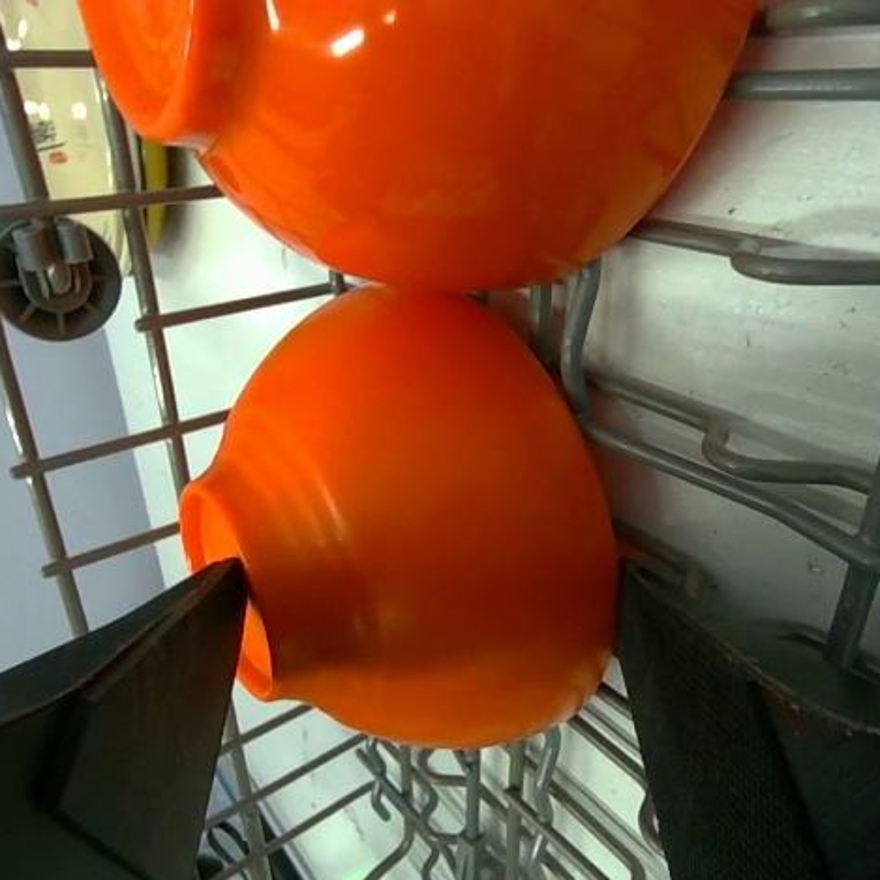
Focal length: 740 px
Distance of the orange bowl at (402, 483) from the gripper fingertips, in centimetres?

2.9 centimetres

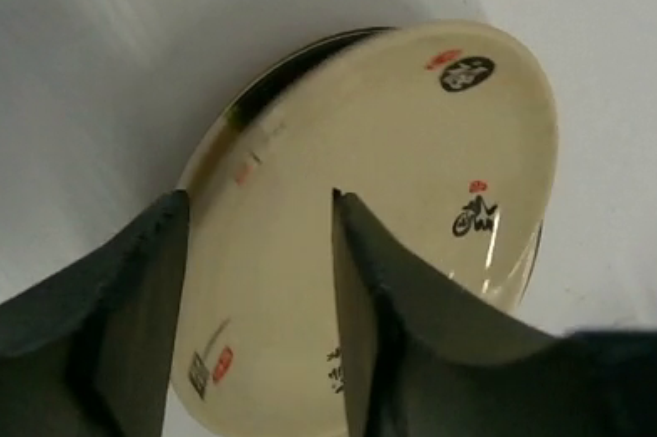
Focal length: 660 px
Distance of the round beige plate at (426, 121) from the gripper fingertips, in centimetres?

9.2 centimetres

